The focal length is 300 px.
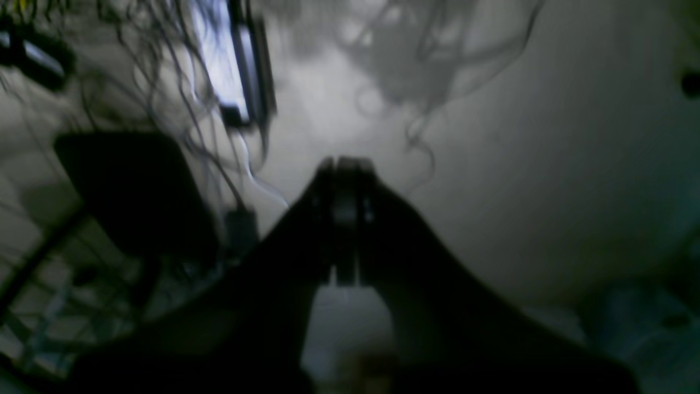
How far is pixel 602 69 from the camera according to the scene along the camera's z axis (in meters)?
0.209

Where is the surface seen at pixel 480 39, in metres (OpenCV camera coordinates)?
(0.085, -0.103, 0.195)

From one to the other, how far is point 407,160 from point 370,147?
0.107ft

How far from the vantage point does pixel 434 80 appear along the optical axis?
0.209 m

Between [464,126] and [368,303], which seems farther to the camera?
[368,303]

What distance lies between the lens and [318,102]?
21.5 cm

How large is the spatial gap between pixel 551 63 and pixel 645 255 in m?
0.254

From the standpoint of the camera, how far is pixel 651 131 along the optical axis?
239 mm

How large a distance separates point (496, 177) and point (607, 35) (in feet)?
0.387

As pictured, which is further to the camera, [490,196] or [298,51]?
[490,196]

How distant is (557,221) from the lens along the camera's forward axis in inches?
11.27

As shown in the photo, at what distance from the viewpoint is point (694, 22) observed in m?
0.193

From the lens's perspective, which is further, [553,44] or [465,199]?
[465,199]

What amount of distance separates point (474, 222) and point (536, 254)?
87 millimetres

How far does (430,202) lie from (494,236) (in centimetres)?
8.2

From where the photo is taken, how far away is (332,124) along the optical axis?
0.738 ft

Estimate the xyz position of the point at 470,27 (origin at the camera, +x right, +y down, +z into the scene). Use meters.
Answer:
(0.077, -0.109, 0.191)

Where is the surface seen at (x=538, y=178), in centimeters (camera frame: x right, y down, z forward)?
(16.3, -1.6, 25.9)

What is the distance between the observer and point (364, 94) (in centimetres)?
21.4

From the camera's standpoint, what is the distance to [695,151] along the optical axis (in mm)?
251

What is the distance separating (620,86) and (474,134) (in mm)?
108
